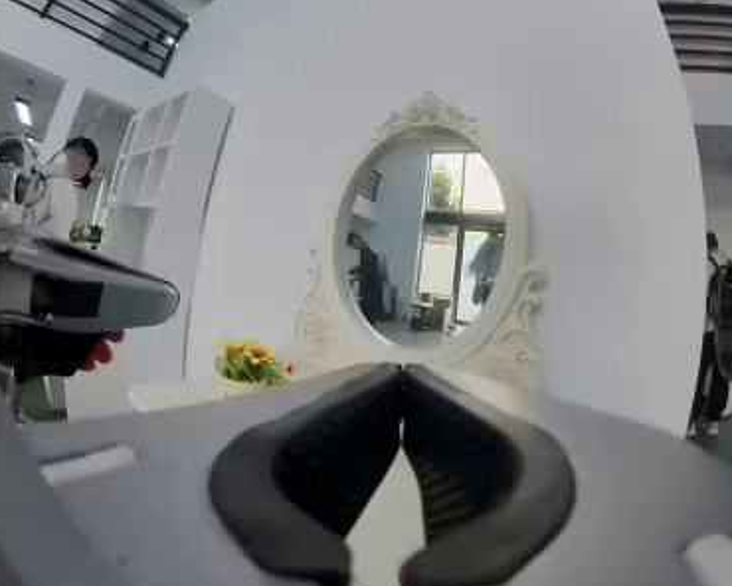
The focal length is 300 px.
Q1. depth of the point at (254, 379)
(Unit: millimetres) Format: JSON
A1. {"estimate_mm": 691}

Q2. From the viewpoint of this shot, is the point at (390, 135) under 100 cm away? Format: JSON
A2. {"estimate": true}

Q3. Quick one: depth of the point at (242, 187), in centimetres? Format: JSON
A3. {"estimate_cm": 122.6}

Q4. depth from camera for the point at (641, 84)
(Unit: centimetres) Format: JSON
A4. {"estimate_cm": 41.5}

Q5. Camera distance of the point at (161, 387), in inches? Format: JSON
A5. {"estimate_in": 27.5}

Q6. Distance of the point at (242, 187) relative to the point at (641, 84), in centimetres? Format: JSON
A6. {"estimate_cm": 146.3}

